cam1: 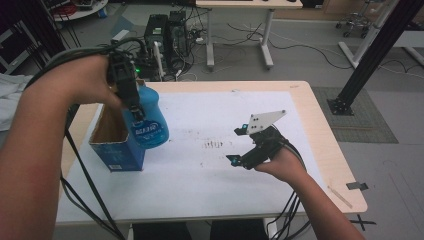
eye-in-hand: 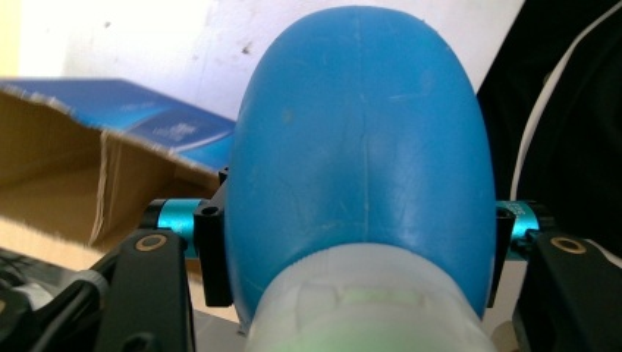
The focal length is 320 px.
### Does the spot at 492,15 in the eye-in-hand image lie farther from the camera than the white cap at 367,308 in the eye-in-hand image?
Yes.

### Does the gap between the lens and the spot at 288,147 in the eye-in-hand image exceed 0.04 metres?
Yes.

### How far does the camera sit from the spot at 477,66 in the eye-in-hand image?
0.348 metres.

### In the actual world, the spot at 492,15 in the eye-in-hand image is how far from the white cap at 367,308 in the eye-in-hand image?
0.384 metres.

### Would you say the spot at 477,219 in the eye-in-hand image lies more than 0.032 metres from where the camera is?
Yes.

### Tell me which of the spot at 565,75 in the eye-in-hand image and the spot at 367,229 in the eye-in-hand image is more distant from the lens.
The spot at 565,75 in the eye-in-hand image.

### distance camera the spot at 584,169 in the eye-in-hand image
0.406 metres.

